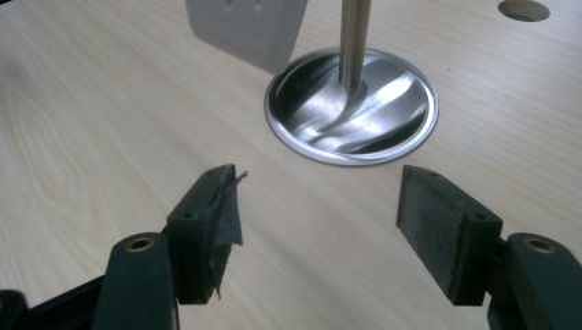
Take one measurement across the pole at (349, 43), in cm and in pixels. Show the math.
True size ≈ 1.7 cm
Opposite edges: (341, 43), (364, 44)
Apparent size = √((364 − 341)² + (44 − 43)²) = 23 px
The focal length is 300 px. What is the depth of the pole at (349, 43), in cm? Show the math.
Distance = focal length × true size ÷ apparent size = 300 × 1.7 ÷ 23 = 22.2 cm
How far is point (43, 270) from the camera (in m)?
0.19
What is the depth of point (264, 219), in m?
0.20
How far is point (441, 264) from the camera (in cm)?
7.8
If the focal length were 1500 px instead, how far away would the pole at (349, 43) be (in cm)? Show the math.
Distance = focal length × true size ÷ apparent size = 1500 × 1.7 ÷ 23 = 110.9 cm
